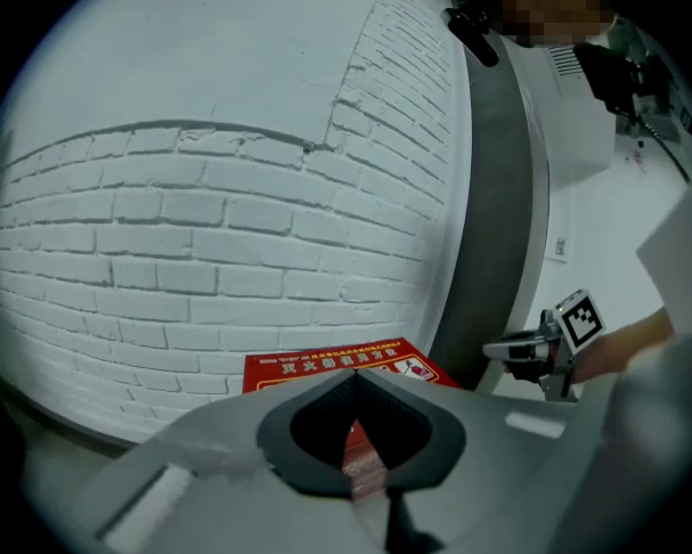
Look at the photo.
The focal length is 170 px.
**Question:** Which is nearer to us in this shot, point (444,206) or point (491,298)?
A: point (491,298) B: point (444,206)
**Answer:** A

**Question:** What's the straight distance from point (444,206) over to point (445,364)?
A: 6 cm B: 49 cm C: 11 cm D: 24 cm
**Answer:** B

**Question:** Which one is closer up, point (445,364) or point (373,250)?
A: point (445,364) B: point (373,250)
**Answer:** B

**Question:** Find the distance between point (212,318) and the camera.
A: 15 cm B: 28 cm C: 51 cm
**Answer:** B

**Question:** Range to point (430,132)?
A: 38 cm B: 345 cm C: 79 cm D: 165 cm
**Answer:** A

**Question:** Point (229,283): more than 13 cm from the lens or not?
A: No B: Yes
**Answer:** B

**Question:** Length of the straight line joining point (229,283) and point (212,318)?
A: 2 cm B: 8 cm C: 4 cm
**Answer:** B

